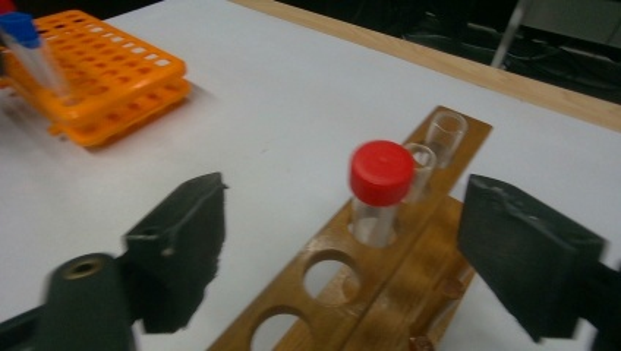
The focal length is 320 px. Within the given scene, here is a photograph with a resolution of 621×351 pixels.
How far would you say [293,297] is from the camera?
118mm

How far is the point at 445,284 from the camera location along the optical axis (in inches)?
5.24

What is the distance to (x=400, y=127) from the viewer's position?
1.051ft

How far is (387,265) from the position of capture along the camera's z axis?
0.13 meters

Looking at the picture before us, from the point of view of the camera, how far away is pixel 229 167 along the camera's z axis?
11.21 inches

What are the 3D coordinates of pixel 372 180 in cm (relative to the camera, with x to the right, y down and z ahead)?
(1.9, 0.2, 9.8)

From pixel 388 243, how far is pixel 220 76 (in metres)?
0.33

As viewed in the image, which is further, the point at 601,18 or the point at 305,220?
the point at 601,18

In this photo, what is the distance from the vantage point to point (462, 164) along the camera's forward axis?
0.17 metres

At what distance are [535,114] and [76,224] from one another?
1.439 ft

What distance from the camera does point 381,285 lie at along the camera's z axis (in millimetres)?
122

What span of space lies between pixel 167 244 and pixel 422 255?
0.18 meters

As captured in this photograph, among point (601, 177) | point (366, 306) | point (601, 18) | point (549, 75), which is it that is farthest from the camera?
point (549, 75)

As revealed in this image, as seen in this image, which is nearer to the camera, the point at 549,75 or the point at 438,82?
the point at 438,82

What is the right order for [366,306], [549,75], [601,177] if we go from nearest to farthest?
1. [366,306]
2. [601,177]
3. [549,75]

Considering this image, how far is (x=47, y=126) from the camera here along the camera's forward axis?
32.7 centimetres

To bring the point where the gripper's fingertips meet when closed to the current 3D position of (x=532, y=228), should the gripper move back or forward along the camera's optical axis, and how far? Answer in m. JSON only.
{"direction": "back", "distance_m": 0.046}

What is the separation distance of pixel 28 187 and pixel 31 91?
0.09 m

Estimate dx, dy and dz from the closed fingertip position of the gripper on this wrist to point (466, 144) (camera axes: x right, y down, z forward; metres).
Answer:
(0.078, -0.024, 0.063)

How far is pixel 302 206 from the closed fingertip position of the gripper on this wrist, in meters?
0.14

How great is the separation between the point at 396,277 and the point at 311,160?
132mm

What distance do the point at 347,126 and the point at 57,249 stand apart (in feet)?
0.86

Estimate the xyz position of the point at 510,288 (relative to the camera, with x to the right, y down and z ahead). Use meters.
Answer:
(0.047, 0.027, 0.074)

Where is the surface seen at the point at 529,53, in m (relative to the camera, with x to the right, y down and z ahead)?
(1.187, -0.659, 1.707)

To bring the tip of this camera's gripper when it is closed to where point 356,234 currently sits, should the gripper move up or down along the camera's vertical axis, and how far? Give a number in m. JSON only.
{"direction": "down", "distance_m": 0.018}

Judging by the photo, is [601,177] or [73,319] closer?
[73,319]

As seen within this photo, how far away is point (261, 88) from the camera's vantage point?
1.225ft
